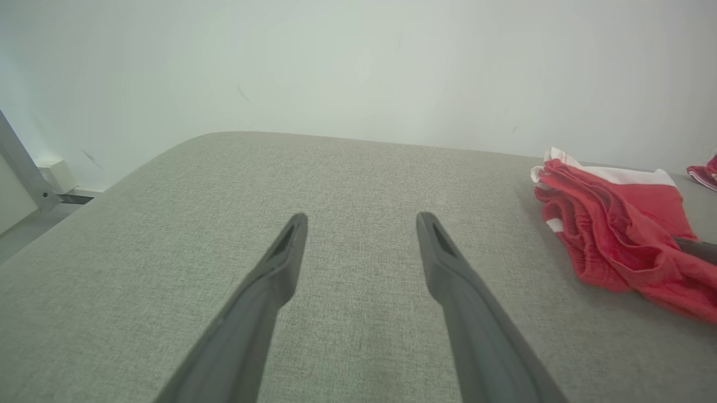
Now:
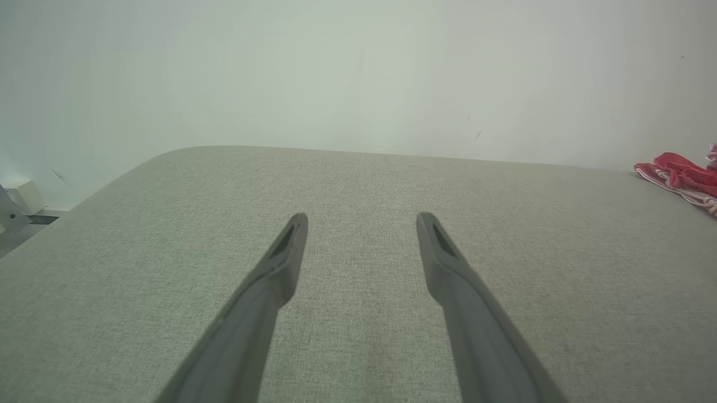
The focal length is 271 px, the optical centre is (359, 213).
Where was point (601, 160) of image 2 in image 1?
[647, 160]
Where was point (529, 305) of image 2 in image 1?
[595, 318]
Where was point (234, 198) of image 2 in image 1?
[270, 187]
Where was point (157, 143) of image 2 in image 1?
[186, 127]
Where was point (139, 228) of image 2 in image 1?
[174, 214]
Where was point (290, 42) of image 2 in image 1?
[325, 24]
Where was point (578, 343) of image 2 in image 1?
[650, 363]
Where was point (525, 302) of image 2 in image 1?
[590, 315]
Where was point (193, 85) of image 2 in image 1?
[223, 69]
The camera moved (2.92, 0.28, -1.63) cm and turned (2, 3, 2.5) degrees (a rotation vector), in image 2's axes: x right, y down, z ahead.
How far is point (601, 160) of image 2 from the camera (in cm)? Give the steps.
Same point in image 1: (647, 160)
Lens distortion: too large to triangulate
Depth by eye ~ 63.8 cm
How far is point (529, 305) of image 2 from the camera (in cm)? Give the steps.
Same point in image 1: (595, 318)
Lens distortion: too large to triangulate
Depth by eye ~ 21.1 cm
